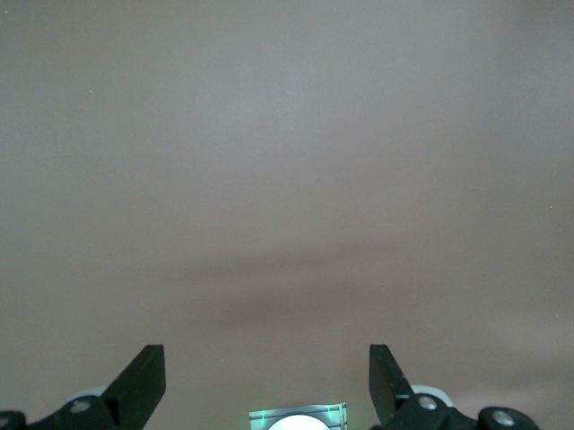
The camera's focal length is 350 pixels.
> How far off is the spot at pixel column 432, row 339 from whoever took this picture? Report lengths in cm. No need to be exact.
about 68 centimeters
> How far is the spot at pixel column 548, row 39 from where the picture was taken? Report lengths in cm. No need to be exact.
about 59 centimeters
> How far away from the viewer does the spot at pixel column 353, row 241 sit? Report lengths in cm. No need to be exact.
about 64 centimeters
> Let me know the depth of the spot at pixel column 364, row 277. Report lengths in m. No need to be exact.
about 0.65 meters
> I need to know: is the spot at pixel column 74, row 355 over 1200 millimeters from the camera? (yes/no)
no
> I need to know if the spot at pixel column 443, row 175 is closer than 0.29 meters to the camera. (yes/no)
no
